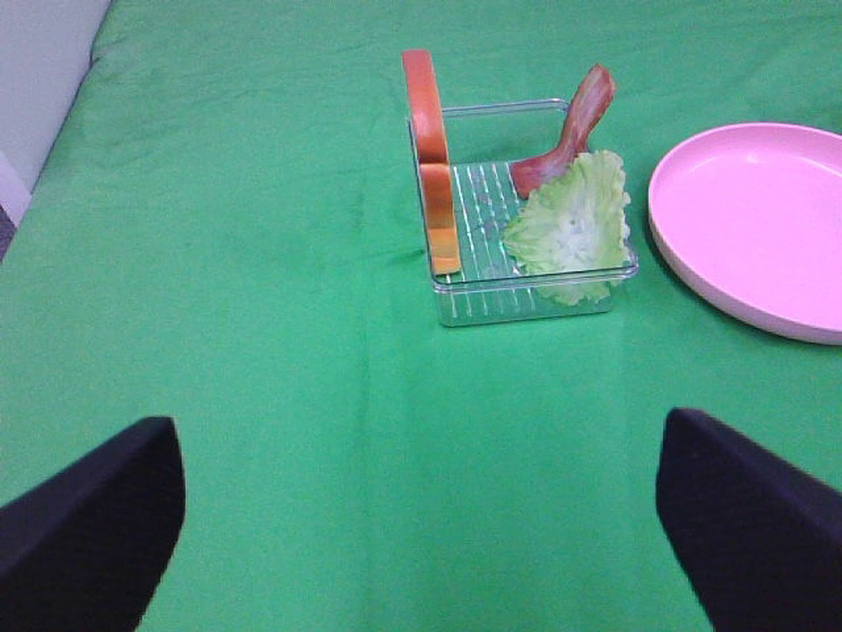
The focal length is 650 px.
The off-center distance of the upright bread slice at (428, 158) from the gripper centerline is 1.0 cm right.
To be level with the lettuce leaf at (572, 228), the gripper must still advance 35.8 cm.
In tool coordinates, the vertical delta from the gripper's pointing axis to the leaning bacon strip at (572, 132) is 0.6 cm up.
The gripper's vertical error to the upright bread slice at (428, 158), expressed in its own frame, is 0.5 cm up.
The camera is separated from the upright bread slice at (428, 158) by 39.7 cm.
